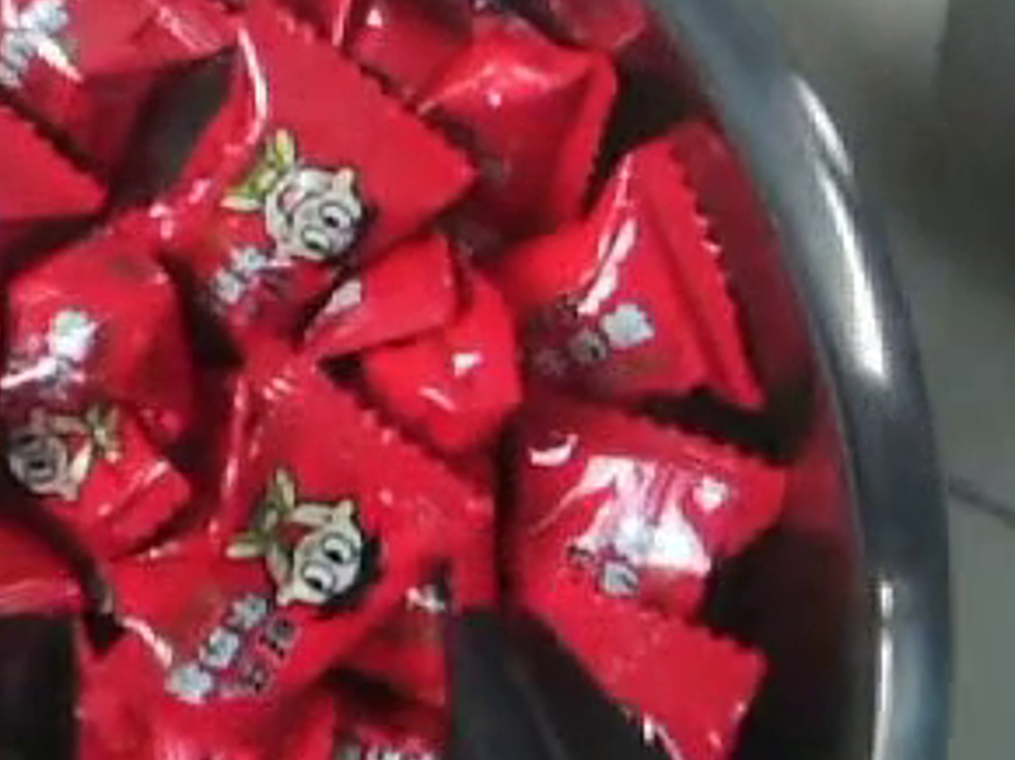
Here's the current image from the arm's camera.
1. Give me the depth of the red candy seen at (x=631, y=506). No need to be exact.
0.18 m
